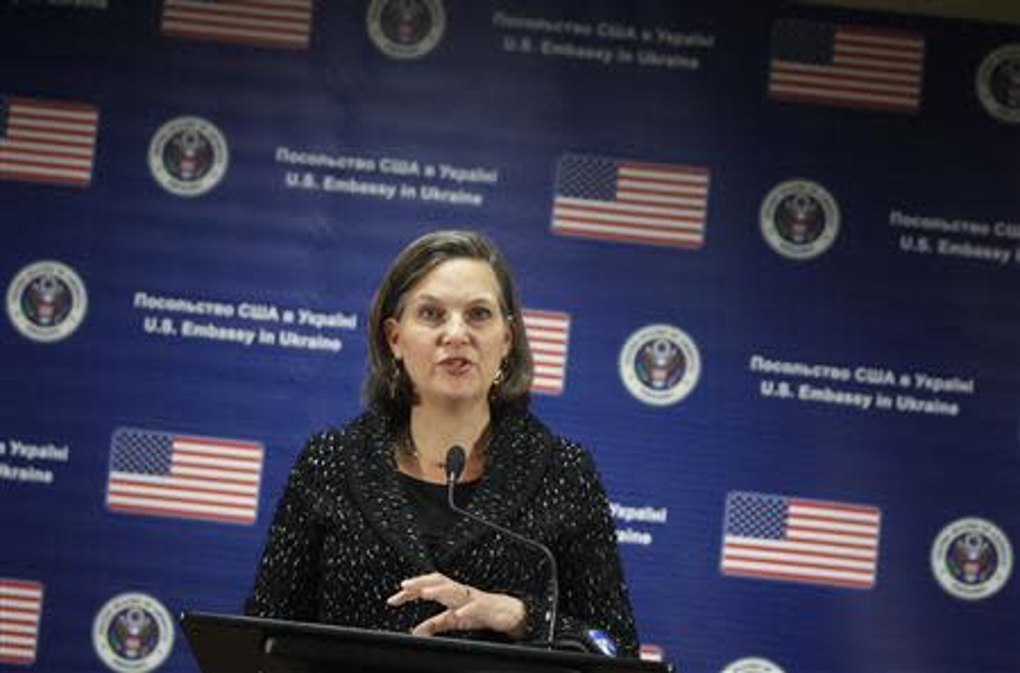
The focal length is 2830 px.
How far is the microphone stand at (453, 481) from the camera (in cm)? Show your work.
Endpoints: (446, 452), (556, 610)
Actual span ≈ 30.4 cm
Span in the image = √((556 - 446)² + (610 - 452)²) = 193 px
Distance = focal length × actual span / span in the image = 2830 × 30.4 / 193 = 445.8 cm
